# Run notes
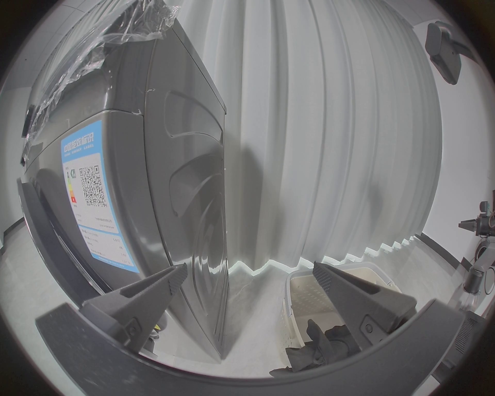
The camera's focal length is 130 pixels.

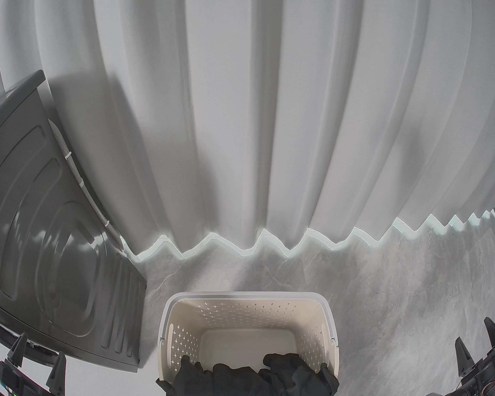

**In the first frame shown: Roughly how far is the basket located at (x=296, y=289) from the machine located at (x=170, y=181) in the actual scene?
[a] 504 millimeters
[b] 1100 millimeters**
a

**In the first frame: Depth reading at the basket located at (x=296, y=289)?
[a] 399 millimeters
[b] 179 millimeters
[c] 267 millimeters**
a

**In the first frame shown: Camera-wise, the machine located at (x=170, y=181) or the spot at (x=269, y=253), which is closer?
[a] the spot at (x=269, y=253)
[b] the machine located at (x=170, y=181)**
b

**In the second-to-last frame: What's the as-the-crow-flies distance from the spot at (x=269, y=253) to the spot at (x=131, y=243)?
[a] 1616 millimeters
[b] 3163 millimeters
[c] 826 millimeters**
c

